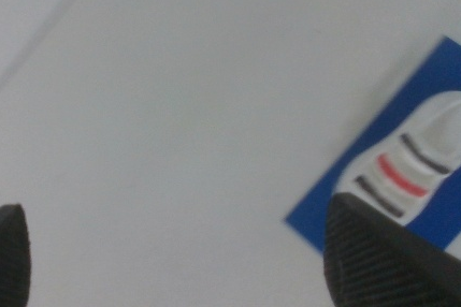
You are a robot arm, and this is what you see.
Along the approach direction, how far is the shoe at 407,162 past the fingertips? Around 21.6 centimetres to go.
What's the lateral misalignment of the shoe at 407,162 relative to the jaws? About 17.3 centimetres right.
